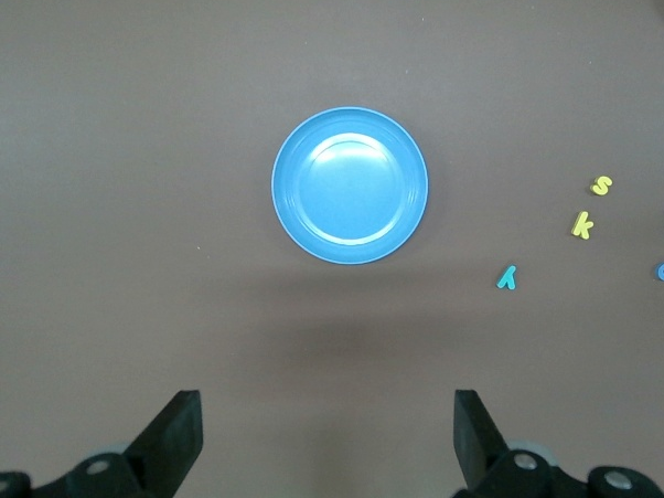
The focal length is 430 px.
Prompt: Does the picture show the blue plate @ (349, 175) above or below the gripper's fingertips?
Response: Above

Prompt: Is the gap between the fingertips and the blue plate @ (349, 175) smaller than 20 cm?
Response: Nope

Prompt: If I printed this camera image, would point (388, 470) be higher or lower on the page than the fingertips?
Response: Lower

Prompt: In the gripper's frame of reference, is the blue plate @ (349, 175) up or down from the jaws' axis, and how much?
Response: Up 10.9 cm

